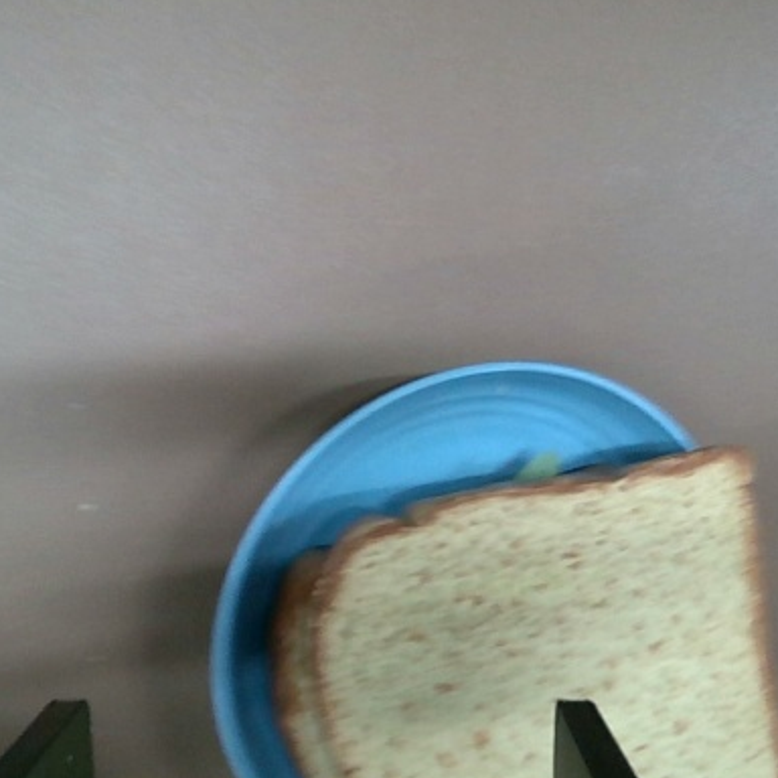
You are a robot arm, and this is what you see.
**Based on this wrist cam shot, is the blue plate seen at <456, 430> left of where the TCP is now? (Y/N)**
N

**can u tell if the bread slice seen at <515, 598> is left or right of gripper**
right

**Give the depth of the bread slice seen at <515, 598> relative to the camera. (Unit: millimeters) Digits only.**
243

**Identify whether the end effector should move up or down in the wrist image to point at the blue plate seen at <456, 430>.**
up

**In gripper-forward terms, how far away is the blue plate seen at <456, 430> from the tips? (Unit: millimeters) Digits only.**
117

